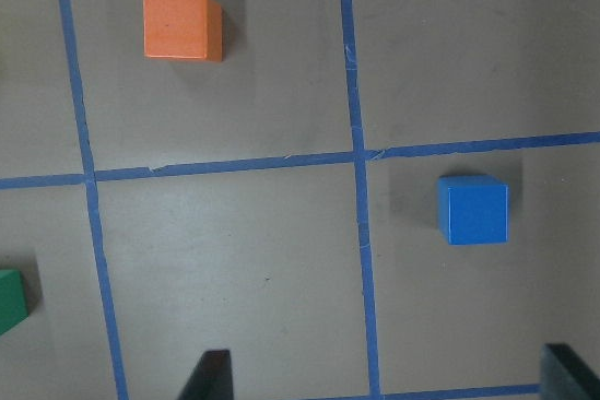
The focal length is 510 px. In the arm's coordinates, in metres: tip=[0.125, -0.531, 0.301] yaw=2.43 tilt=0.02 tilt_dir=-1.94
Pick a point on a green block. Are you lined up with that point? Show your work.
Green block: pixel (9, 297)
Spot straight below the gripper: (362, 207)
Error right in the image ≈ -0.324 m
Error up in the image ≈ -0.073 m
Image right, in the arm's axes = (cos(yaw), sin(yaw)) = (cos(2.43), sin(2.43)) = (-0.757, 0.653)
Image up, in the arm's axes = (-sin(yaw), cos(yaw)) = (-0.653, -0.757)
Move = error right × image right + error up × image up = -0.324 × (-0.757, 0.653) + (-0.073) × (-0.653, -0.757) = (0.293, -0.156) m
Target = tip + move = (0.125, -0.531) + (0.293, -0.156) = (0.418, -0.687) m
Distance to move = √(0.293² + (-0.156)²) = 0.332 m
Lined up (within 0.02 m)? 0.332 ≥ 0.02, so no
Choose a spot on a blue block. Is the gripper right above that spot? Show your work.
Blue block: pixel (472, 202)
Spot straight below the gripper: (362, 207)
Error right in the image ≈ 0.089 m
Error up in the image ≈ 0.010 m
Image right, in the arm's axes = (cos(yaw), sin(yaw)) = (cos(2.43), sin(2.43)) = (-0.757, 0.653)
Image up, in the arm's axes = (-sin(yaw), cos(yaw)) = (-0.653, -0.757)
Move = error right × image right + error up × image up = 0.089 × (-0.757, 0.653) + 0.010 × (-0.653, -0.757) = (-0.074, 0.051) m
Target = tip + move = (0.125, -0.531) + (-0.074, 0.051) = (0.051, -0.480) m
Distance to move = √((-0.074)² + 0.051²) = 0.090 m
Lined up (within 0.02 m)? 0.090 ≥ 0.02, so no
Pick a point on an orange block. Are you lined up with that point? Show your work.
Orange block: pixel (181, 22)
Spot straight below the gripper: (362, 207)
Error right in the image ≈ -0.137 m
Error up in the image ≈ 0.158 m
Image right, in the arm's axes = (cos(yaw), sin(yaw)) = (cos(2.43), sin(2.43)) = (-0.757, 0.653)
Image up, in the arm's axes = (-sin(yaw), cos(yaw)) = (-0.653, -0.757)
Move = error right × image right + error up × image up = -0.137 × (-0.757, 0.653) + 0.158 × (-0.653, -0.757) = (0.001, -0.209) m
Target = tip + move = (0.125, -0.531) + (0.001, -0.209) = (0.126, -0.740) m
Distance to move = √(0.001² + (-0.209)²) = 0.209 m
Lined up (within 0.02 m)? 0.209 ≥ 0.02, so no
